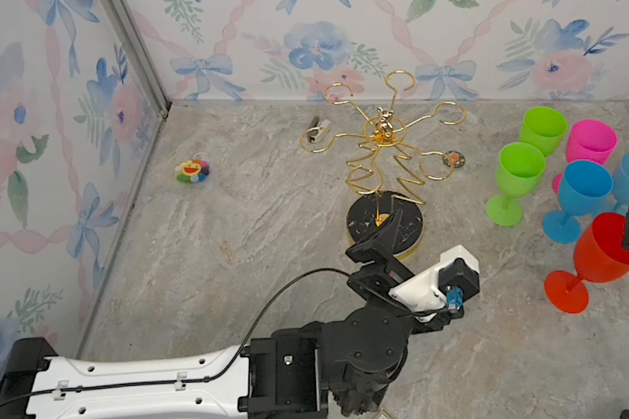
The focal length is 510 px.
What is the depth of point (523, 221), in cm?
103.4
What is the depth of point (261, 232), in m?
1.014
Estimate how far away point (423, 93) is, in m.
1.253
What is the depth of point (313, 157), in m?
1.136
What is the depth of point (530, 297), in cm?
92.7
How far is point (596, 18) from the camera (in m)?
1.096
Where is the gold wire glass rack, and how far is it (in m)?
(394, 179), 0.869 m
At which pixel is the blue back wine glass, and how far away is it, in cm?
(586, 189), 88.6 cm
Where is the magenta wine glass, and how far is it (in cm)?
(588, 139), 100.2 cm
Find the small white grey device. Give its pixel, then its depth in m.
(317, 124), 1.167 m
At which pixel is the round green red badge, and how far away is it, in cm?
(455, 160), 112.2 cm
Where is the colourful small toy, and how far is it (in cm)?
(195, 170), 108.6 cm
